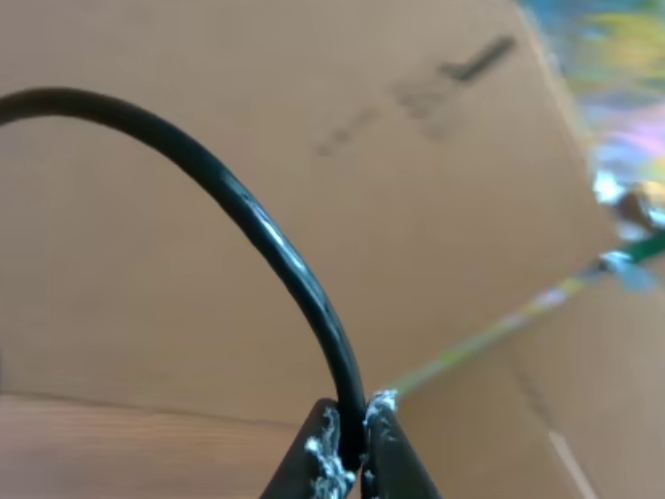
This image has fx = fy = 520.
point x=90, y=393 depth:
0.764 meters
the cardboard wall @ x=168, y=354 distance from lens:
0.756 meters
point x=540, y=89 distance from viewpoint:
0.581 meters
